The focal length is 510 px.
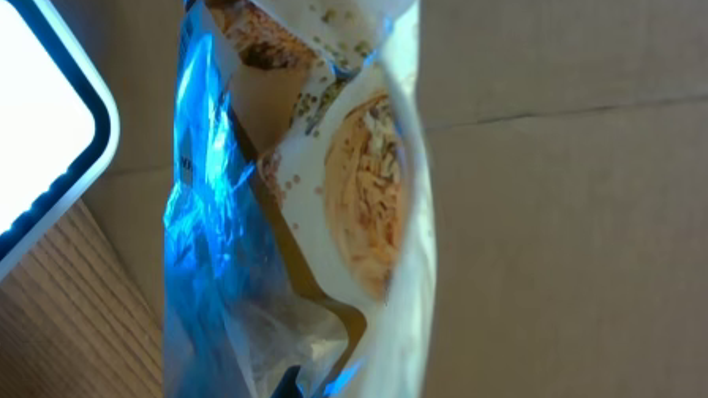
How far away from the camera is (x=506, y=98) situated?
0.812 ft

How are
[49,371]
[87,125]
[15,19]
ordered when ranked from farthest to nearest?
[49,371] > [87,125] > [15,19]

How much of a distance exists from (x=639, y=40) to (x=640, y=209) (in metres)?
0.091

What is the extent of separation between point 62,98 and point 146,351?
0.682ft

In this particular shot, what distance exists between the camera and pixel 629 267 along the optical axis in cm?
29.5

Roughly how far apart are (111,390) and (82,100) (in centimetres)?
19.4

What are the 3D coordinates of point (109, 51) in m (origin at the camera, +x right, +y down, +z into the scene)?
(-0.125, -0.076, 0.255)

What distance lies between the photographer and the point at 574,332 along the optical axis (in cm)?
33.1

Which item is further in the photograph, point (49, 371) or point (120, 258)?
point (120, 258)

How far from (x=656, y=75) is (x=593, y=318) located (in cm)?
15.6

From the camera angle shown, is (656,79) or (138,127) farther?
(138,127)

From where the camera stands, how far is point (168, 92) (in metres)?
0.266

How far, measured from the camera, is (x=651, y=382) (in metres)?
0.347

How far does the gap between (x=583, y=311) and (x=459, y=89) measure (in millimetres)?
167

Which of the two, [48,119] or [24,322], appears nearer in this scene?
[48,119]

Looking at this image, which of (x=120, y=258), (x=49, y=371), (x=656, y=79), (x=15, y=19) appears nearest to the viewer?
(x=15, y=19)

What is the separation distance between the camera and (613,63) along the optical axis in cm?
23.1

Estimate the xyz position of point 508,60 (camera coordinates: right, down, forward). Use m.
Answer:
(0.069, -0.062, 0.237)

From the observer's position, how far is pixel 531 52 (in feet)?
0.766

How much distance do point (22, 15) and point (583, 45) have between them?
21.9 cm

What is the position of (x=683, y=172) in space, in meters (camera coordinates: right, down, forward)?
(0.158, -0.012, 0.257)

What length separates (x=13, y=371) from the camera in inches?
9.22

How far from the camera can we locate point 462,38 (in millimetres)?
234
